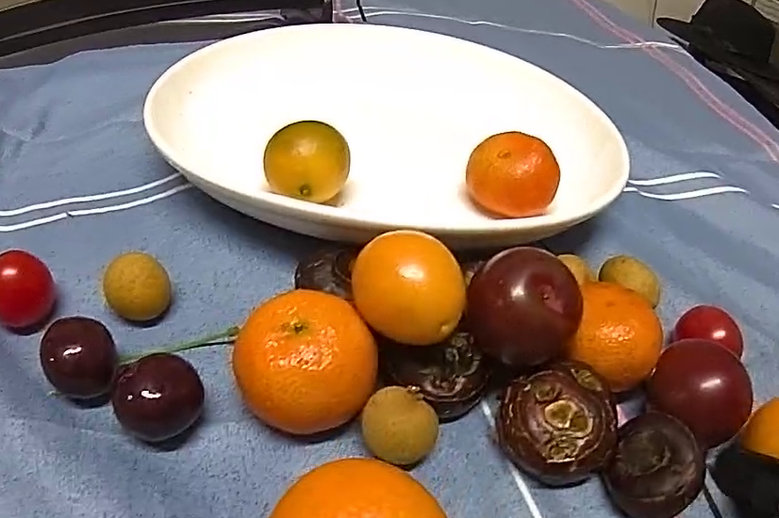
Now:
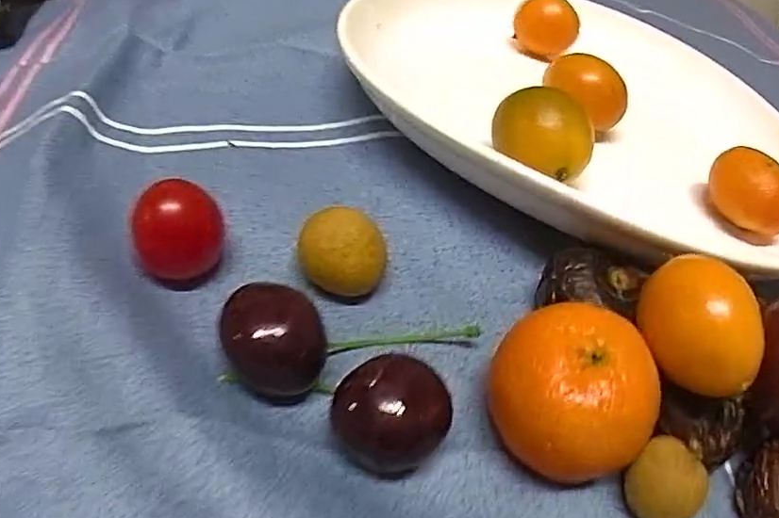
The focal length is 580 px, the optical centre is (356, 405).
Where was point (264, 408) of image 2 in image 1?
[79, 410]
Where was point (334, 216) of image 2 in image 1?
[123, 260]
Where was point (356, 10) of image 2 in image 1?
[169, 82]
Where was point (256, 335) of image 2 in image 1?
[62, 356]
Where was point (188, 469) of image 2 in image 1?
[23, 459]
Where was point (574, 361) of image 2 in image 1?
[279, 334]
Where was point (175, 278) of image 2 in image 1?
[18, 325]
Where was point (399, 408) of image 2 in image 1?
[158, 392]
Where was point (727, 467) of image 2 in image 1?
[484, 409]
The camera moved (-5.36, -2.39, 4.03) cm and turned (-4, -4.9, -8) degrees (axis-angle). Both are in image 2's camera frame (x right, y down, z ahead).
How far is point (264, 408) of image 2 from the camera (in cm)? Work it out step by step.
Match in image 1: (79, 410)
Lens distortion: too large to triangulate
Depth by eye ≈ 14.7 cm
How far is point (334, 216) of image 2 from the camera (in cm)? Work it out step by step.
Match in image 1: (123, 260)
Lens distortion: too large to triangulate
Depth by eye ≈ 16.0 cm
